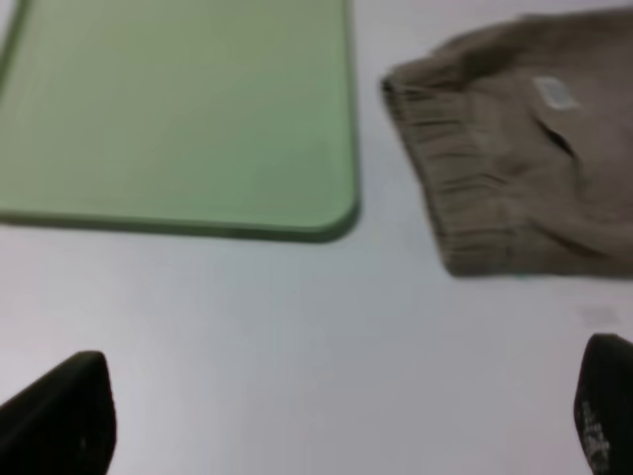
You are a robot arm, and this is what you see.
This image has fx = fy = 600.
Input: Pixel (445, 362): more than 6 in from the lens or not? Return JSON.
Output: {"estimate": true}
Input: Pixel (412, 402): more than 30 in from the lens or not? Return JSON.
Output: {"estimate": false}
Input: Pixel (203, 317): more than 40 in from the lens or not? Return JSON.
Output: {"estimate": false}
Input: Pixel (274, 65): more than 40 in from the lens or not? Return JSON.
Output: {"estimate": false}
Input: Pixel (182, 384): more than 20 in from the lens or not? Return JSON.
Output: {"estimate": false}
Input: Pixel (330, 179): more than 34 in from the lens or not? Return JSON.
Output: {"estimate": false}
